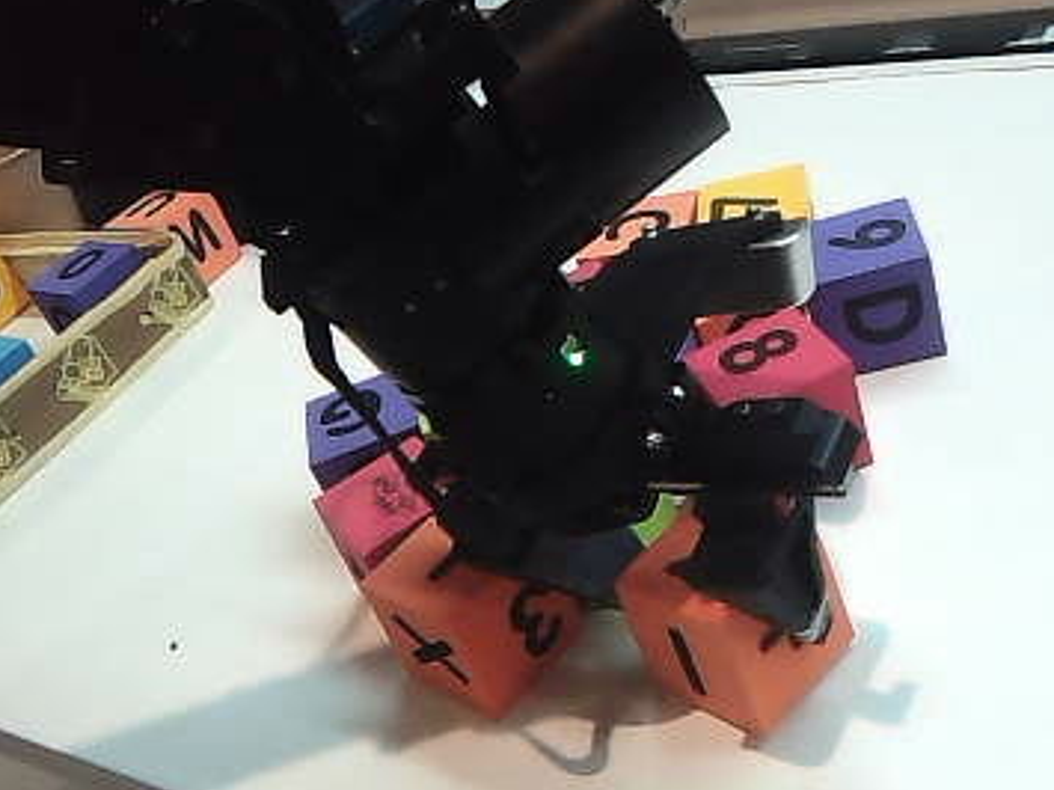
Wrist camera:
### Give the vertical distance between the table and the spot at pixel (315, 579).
0.0 centimetres

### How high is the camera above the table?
34.8 centimetres

